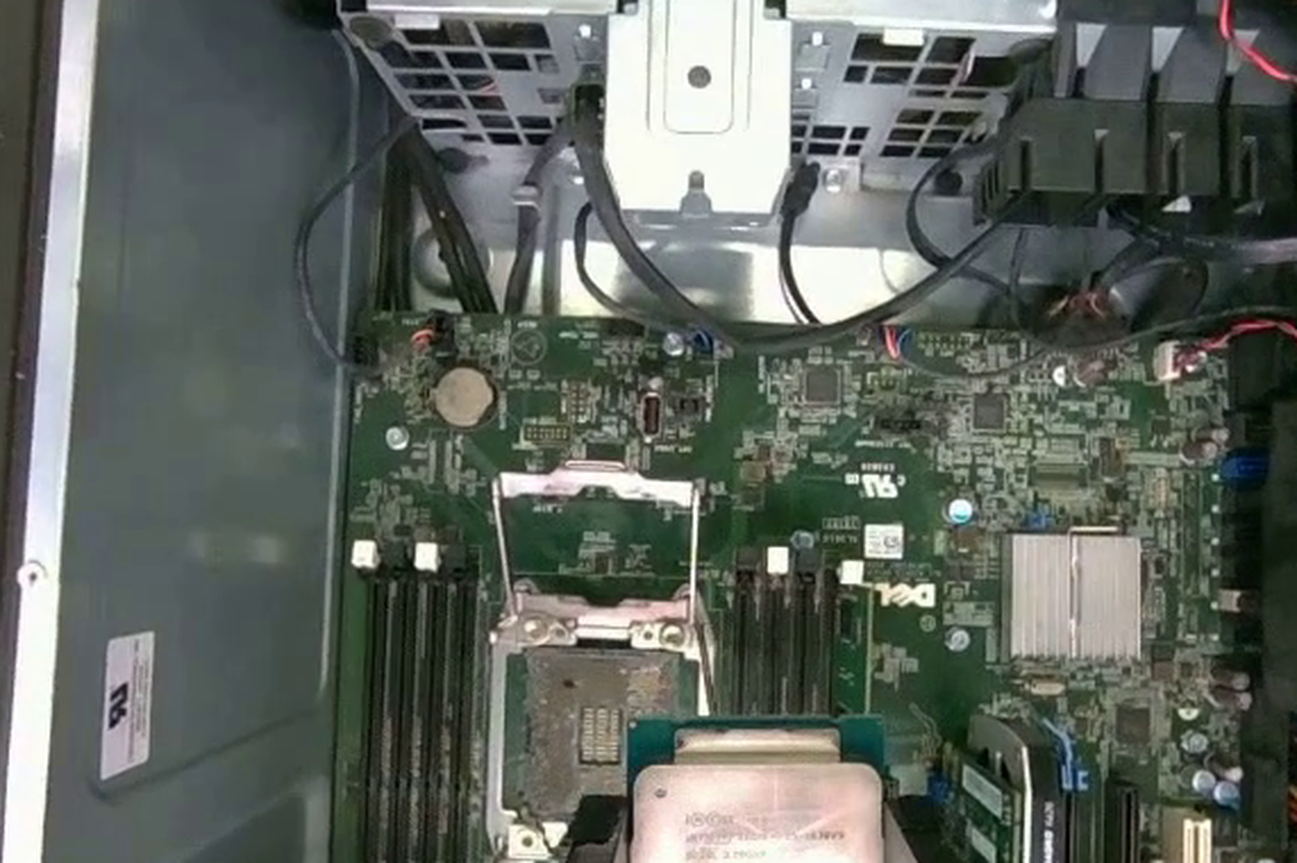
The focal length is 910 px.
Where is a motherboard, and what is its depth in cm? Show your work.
Pixel: (948, 532)
Edge pixels: (344, 619), (1224, 622)
Size in the image = sqrt((1224 - 344)^2 + (622 - 619)^2) = 880 px
Actual size ≈ 30.2 cm
Depth = focal length * actual size / size in the image = 910 * 30.2 / 880 = 31.2 cm
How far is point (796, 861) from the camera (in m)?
0.151
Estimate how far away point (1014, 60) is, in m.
0.252
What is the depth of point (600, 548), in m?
0.309
